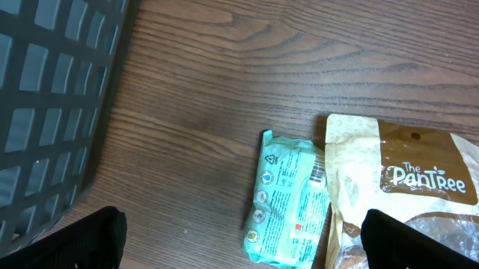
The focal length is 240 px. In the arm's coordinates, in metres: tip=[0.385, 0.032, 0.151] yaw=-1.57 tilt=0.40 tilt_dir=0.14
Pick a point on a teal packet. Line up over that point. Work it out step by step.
Teal packet: pixel (287, 217)
Spot straight below the gripper: (248, 159)
Error right in the picture ≈ 0.037 m
Error up in the picture ≈ -0.050 m
Picture right, in the arm's axes = (cos(yaw), sin(yaw)) = (cos(-1.57), sin(-1.57)) = (0.001, -1.000)
Picture up, in the arm's axes = (-sin(yaw), cos(yaw)) = (1.000, 0.001)
Move = error right · picture right + error up · picture up = 0.037 · (0.001, -1.000) + (-0.050) · (1.000, 0.001) = (-0.050, -0.037) m
New position = tip + move = (0.385, 0.032) + (-0.050, -0.037) = (0.335, -0.005) m
Distance to move = √((-0.050)² + (-0.037)²) = 0.062 m
Lined up to begin with (within 0.02 m)? 0.062 ≥ 0.02, so no
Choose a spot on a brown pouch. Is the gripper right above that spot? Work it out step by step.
Brown pouch: pixel (403, 168)
Spot straight below the gripper: (248, 159)
Error right in the picture ≈ 0.128 m
Error up in the picture ≈ 0.003 m
Picture right, in the arm's axes = (cos(yaw), sin(yaw)) = (cos(-1.57), sin(-1.57)) = (0.001, -1.000)
Picture up, in the arm's axes = (-sin(yaw), cos(yaw)) = (1.000, 0.001)
Move = error right · picture right + error up · picture up = 0.128 · (0.001, -1.000) + 0.003 · (1.000, 0.001) = (0.003, -0.128) m
New position = tip + move = (0.385, 0.032) + (0.003, -0.128) = (0.388, -0.096) m
Distance to move = √(0.003² + (-0.128)²) = 0.128 m
Lined up (within 0.02 m)? 0.128 ≥ 0.02, so no
